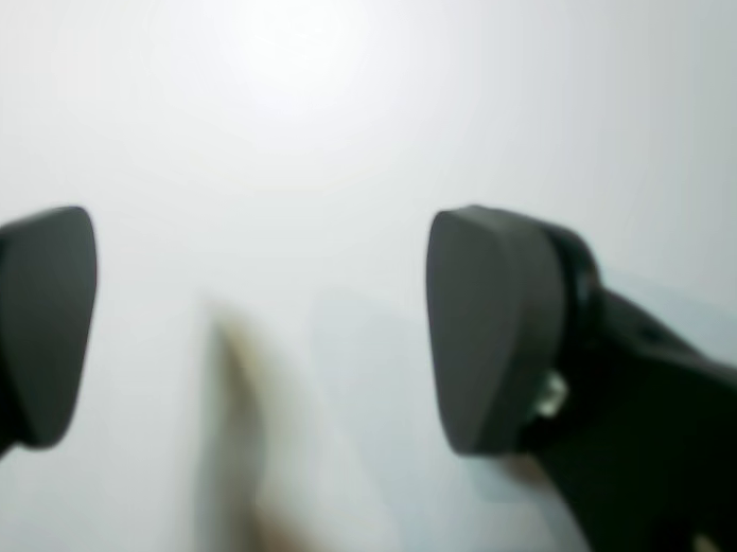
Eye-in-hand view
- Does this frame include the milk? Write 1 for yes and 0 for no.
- 0
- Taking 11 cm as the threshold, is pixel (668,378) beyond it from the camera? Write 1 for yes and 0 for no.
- 0
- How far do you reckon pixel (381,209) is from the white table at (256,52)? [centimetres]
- 6.1 cm
